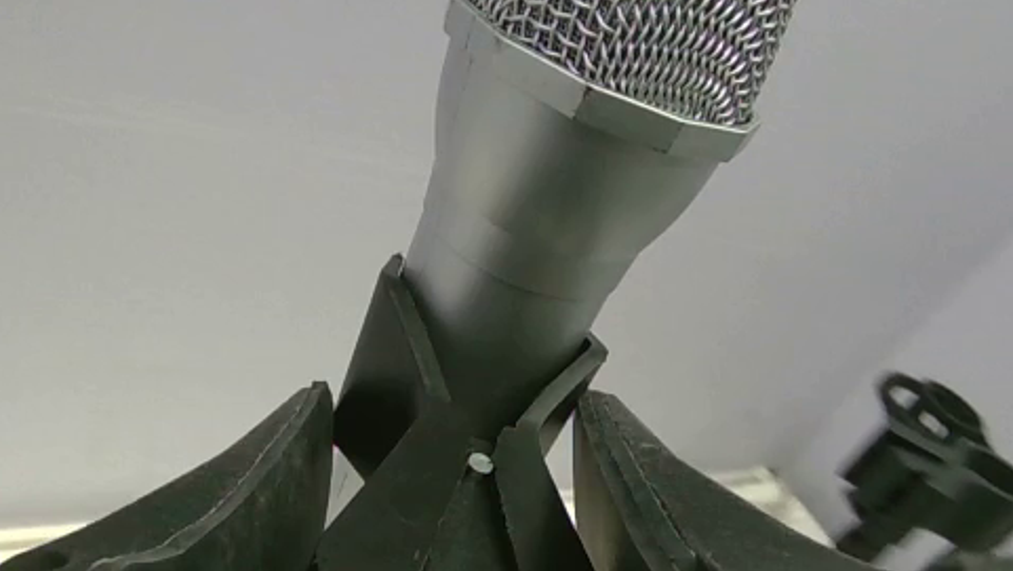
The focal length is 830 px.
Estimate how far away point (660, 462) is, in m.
0.106
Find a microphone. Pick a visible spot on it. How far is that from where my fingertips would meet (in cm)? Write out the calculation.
Where the fingertips would meet: pixel (460, 415), depth ≈ 14.9 cm
Microphone: pixel (613, 26), depth ≈ 9.9 cm
Forward = object depth - fingertip depth = 9.9 - 14.9 = -5.0 cm
Right of the fingertips ≈ 2.1 cm
Down from the fingertips ≈ -5.3 cm
Total distance = sqrt(forward^2 + right^2 + down^2) = sqrt((-5.0)^2 + 2.1^2 + (-5.3)^2) = 7.6 cm
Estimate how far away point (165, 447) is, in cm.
42.3
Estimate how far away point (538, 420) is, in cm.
12.5
